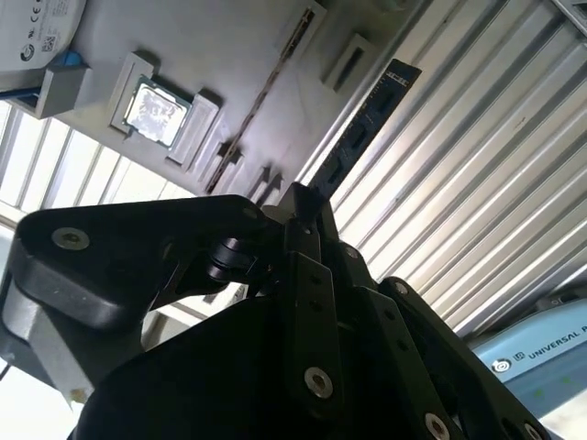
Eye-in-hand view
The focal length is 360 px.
Query: How far would I have to move to get from the ram at x=362, y=127 to the spot at pixel x=108, y=362 in a straight line in cm? Digits only.
Result: 10.8
Query: How far would I have to move to get from the spot at pixel x=443, y=269 to the spot at pixel x=401, y=291 in a straight line in cm? Digits only.
Result: 22.9
Query: How far would I have to move to get from the spot at pixel x=175, y=49 to the spot at pixel x=319, y=395 in a straight line in cm? Digits only.
Result: 23.7
Query: How far would I have to move to get from the spot at pixel x=450, y=282 to the spot at pixel x=348, y=302 in a straight line in cm? Digits only.
Result: 26.2
Query: what is distance of the ram at x=362, y=127 to the camera
In cm, please. Digits only.
Result: 13.3
Query: Now determine: the spot at pixel x=175, y=49 or the spot at pixel x=348, y=302, which is farther from the camera?
Result: spot at pixel x=175, y=49
